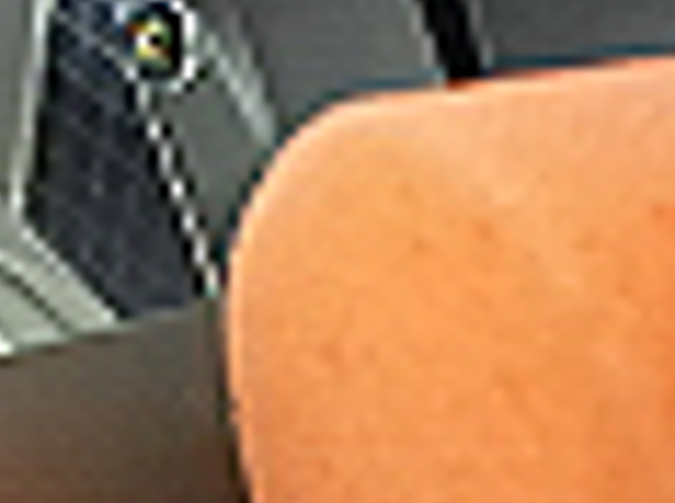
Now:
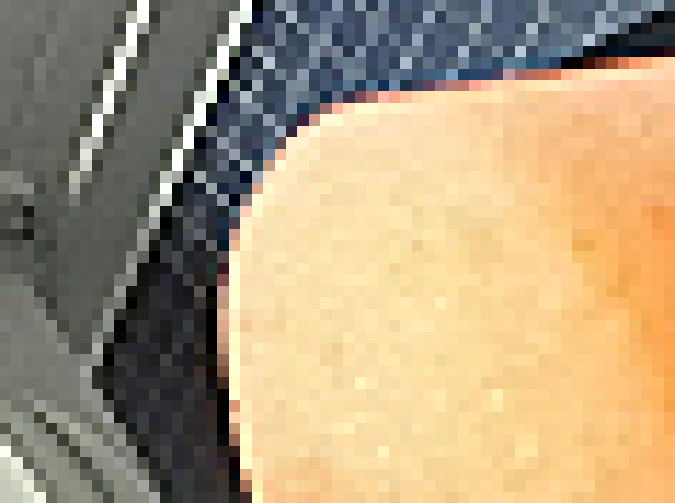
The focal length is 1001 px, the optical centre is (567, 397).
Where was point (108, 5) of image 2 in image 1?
out of view
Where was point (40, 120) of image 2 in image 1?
out of view
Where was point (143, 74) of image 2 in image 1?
out of view
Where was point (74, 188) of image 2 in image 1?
out of view
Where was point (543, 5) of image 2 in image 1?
out of view
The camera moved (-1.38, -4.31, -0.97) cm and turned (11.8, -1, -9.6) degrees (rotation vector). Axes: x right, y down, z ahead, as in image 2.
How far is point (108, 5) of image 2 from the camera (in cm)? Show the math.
In image 1: out of view, so can't triangulate
Depth ≈ 97.0 cm
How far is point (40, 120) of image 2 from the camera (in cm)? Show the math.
In image 1: out of view, so can't triangulate
Depth ≈ 99.6 cm
